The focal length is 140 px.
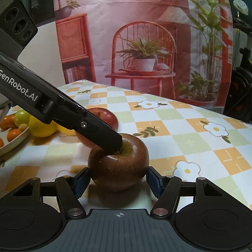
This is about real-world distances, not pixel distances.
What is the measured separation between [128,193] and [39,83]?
5.51 inches

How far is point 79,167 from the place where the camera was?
0.189 metres

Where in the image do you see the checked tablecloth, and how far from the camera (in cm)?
(202, 147), 20.9 cm

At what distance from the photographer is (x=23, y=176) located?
0.562 ft

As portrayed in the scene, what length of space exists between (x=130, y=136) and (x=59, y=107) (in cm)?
7.6

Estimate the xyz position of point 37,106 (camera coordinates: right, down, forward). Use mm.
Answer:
(-54, -13, 77)

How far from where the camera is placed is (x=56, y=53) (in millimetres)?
1004

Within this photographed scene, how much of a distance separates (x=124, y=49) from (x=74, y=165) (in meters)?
0.796

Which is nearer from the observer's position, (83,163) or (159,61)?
(83,163)

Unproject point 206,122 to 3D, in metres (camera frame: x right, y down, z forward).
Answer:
(0.173, -0.009, 0.276)

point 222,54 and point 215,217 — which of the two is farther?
point 222,54

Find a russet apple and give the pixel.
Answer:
(119, 165)

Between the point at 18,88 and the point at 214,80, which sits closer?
the point at 18,88

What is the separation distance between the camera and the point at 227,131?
24.5 centimetres

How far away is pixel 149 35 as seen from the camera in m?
0.747

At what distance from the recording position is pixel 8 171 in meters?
0.175

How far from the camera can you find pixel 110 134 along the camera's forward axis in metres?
0.122

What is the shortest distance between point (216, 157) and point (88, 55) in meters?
0.848

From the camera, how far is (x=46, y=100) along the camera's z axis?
80 mm
